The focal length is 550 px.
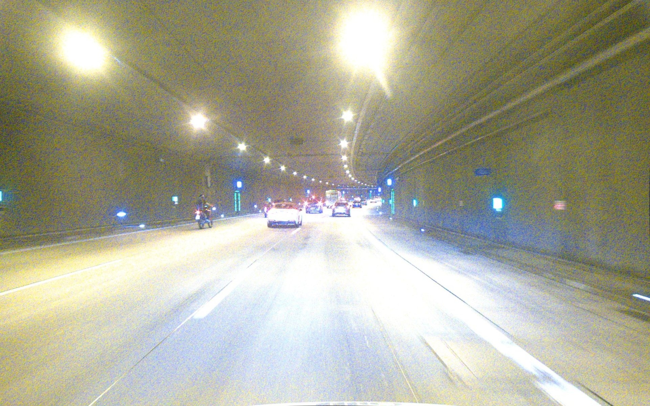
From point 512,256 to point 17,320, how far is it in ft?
38.1

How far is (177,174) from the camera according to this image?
37370mm

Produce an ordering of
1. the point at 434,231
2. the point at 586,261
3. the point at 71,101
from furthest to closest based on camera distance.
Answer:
the point at 434,231
the point at 71,101
the point at 586,261

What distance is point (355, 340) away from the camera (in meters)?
6.00

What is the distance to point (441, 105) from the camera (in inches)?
854

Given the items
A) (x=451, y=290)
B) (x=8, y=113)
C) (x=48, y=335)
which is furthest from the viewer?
(x=8, y=113)

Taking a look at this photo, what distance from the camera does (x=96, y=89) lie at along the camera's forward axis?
57.6 ft

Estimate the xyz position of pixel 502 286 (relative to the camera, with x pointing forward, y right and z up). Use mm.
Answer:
(10121, 3193, -1522)

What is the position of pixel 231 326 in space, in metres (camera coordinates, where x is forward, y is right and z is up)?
(6.58, -1.19, -1.46)

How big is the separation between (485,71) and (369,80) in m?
3.57

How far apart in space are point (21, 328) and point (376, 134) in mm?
26768

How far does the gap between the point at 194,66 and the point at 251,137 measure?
16.8 meters

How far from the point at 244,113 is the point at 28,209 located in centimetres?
887

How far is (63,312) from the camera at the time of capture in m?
7.26

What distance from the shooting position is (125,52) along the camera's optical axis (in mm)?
13556

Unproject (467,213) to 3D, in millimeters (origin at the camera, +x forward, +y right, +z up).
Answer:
(22234, 5556, -559)

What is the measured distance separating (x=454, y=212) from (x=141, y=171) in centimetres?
1733

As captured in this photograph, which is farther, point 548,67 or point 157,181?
point 157,181

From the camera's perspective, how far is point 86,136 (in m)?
23.8

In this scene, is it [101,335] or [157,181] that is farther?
[157,181]

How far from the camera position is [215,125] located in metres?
25.0

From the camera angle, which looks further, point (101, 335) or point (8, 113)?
point (8, 113)

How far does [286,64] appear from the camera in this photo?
15.0 metres
